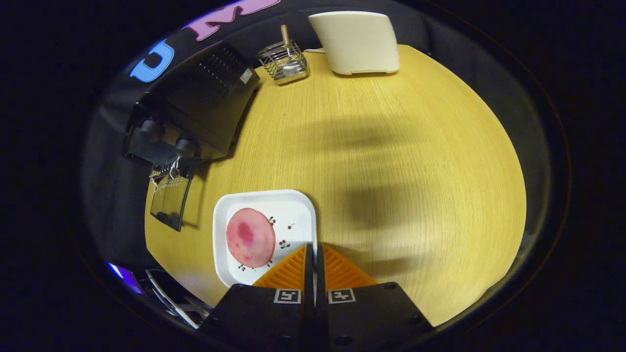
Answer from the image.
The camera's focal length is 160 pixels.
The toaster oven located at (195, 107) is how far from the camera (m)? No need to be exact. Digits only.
0.15
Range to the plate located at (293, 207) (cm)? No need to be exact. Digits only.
17
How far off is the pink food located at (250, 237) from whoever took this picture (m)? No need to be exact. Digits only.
0.17
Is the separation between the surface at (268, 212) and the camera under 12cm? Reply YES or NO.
NO.
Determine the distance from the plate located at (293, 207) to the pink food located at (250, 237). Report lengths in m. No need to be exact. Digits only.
0.07
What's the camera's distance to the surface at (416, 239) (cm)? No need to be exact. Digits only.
13
